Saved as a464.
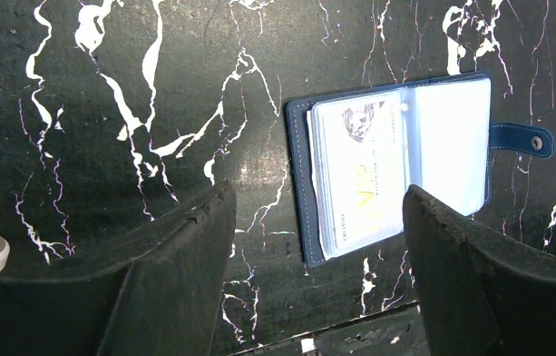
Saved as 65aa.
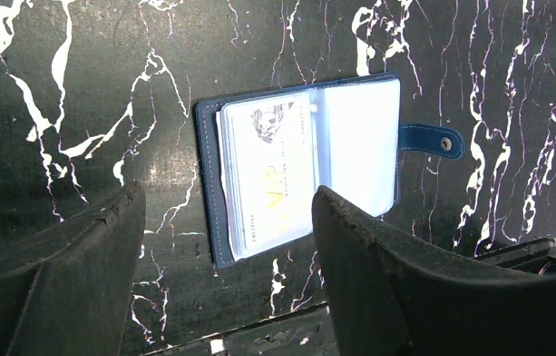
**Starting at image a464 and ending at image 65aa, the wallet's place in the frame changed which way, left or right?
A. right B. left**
B

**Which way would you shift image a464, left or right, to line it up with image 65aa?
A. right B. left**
B

